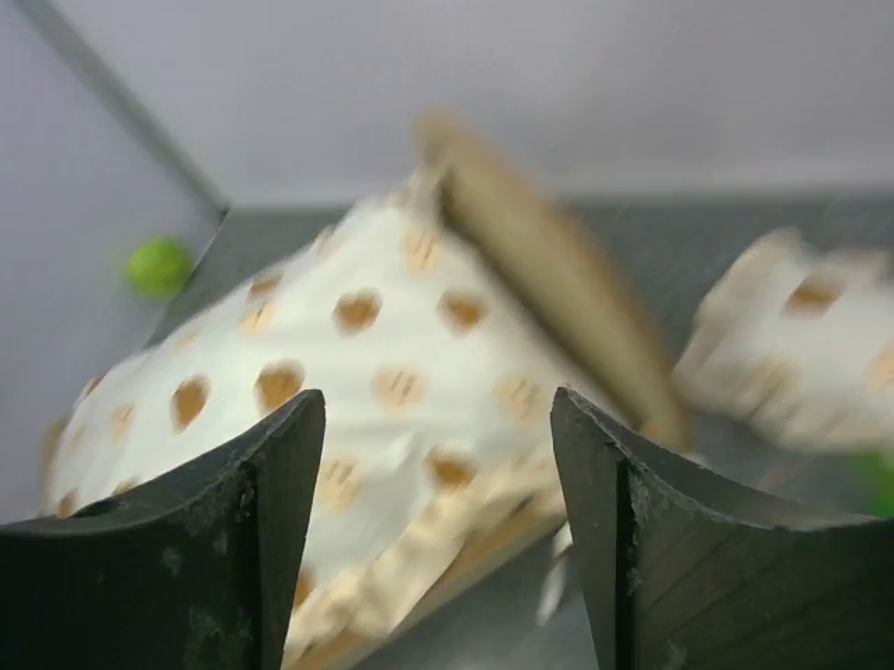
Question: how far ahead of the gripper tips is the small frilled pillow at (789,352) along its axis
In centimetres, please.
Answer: Something like 18.7 centimetres.

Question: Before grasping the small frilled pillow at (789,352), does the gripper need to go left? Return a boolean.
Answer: False

